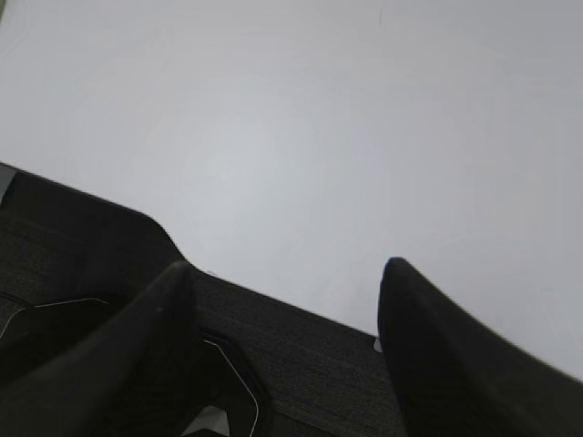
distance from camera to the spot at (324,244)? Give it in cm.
30.8
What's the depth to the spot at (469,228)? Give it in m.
0.310
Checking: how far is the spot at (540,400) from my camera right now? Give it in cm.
6.2
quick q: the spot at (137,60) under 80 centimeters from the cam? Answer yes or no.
yes
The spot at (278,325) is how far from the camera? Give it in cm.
97.7
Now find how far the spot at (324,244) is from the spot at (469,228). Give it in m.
0.100
